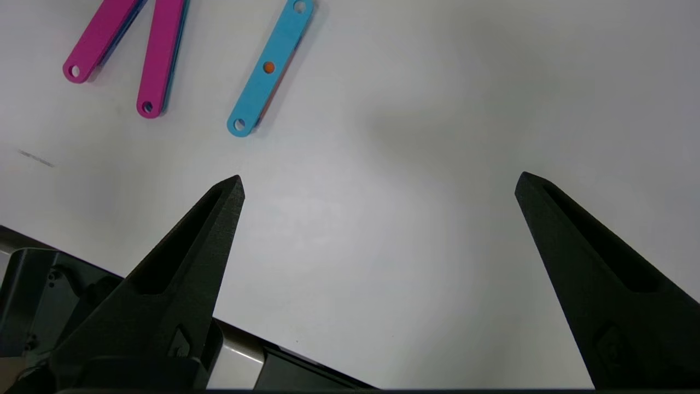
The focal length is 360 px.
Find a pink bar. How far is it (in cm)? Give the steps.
Position in the image: (81, 62)
Edge pixels: (85, 28), (110, 44)
Apparent span = √((110 − 85)² + (44 − 28)²) = 30 px
True span ≈ 2.3 cm
Depth = focal length × true span ÷ apparent span = 360 × 2.3 ÷ 30 = 27.6 cm
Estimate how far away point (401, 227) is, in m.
0.30
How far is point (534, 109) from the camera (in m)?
0.28
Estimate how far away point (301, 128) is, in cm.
29.3
